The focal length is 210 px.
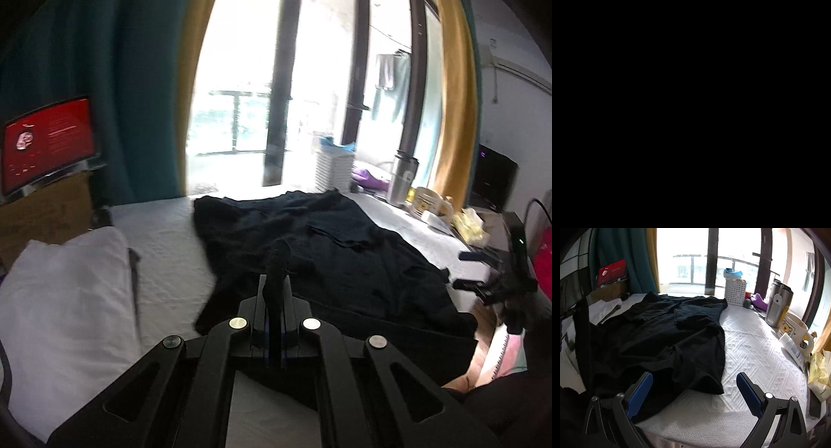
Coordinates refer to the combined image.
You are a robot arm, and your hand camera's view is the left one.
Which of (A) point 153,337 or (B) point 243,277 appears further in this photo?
(B) point 243,277

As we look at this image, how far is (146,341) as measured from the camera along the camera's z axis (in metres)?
0.178

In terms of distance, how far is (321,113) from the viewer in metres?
0.648

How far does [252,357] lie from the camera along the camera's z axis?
0.211ft

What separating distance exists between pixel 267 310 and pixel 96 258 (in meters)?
0.297

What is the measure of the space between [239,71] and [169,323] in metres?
0.598

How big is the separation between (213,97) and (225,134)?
0.401 feet

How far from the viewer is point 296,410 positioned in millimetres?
149

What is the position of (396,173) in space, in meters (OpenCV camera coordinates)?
(0.356, -0.164, 0.530)

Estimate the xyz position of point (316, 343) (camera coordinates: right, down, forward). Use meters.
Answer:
(0.015, 0.042, 0.068)

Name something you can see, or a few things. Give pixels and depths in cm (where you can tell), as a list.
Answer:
- folded white cloth (65, 290)
- black garment (331, 249): 35.2 cm
- red-screen tablet (48, 138)

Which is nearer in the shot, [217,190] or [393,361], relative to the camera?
[393,361]

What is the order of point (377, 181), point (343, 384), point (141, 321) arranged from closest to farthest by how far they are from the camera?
1. point (343, 384)
2. point (141, 321)
3. point (377, 181)

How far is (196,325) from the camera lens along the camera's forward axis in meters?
0.206

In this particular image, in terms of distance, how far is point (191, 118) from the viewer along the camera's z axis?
47.7 cm

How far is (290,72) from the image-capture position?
0.519m

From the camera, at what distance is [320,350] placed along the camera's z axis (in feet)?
0.205

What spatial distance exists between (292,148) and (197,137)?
12.43 inches
